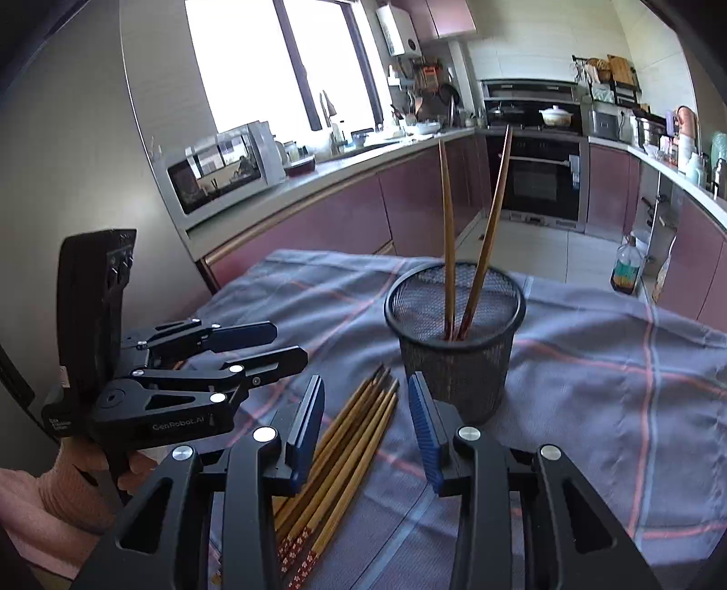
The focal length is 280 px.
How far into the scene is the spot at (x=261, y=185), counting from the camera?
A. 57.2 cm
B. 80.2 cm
B.
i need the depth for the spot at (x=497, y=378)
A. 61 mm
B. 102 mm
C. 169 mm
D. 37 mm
C.
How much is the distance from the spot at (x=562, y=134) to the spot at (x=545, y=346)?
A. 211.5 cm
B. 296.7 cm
A.
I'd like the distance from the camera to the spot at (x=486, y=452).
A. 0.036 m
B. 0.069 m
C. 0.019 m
B.
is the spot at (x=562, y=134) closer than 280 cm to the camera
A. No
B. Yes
B.
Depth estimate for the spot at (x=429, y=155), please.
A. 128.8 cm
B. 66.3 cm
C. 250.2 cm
A.
